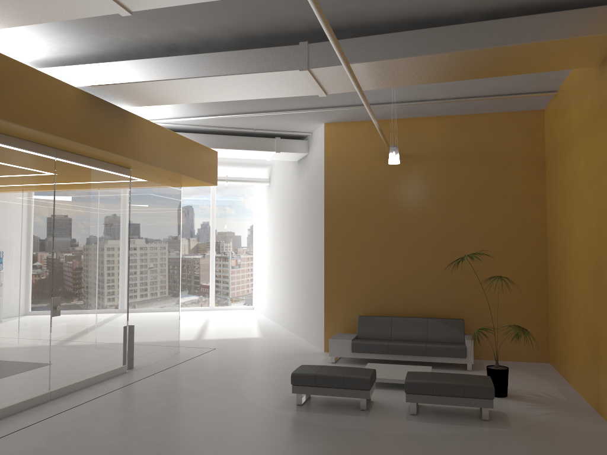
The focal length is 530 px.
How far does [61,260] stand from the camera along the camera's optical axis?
7024 millimetres

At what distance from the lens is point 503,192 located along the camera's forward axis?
9.53 m

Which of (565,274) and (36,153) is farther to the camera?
(565,274)

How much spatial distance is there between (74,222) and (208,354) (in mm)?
3872

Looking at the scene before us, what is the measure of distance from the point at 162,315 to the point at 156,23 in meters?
5.34

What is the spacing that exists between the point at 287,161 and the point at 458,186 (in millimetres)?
5048

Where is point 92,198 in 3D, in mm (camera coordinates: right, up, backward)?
(-3076, 427, -7652)

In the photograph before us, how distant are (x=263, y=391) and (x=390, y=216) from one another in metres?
4.31

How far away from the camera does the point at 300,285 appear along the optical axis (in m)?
12.1

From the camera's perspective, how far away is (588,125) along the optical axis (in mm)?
6575

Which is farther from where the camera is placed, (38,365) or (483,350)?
(483,350)

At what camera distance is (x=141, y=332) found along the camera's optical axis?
8843 mm

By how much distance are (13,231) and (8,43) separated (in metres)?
2.35

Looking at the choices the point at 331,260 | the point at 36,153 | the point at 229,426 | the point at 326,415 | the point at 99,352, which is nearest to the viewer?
the point at 229,426

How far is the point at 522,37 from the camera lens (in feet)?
17.8

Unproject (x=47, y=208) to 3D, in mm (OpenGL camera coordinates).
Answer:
(-3308, 249, -6783)

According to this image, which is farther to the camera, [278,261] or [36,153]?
[278,261]

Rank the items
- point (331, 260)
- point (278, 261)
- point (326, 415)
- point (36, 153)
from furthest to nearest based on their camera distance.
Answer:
point (278, 261) > point (331, 260) > point (36, 153) > point (326, 415)

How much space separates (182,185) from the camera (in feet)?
35.1

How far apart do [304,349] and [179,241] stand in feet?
10.7

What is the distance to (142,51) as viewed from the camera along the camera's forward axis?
678 cm

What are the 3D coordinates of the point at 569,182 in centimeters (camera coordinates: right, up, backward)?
(385, 65, -759)

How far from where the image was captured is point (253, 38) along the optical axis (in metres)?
6.34
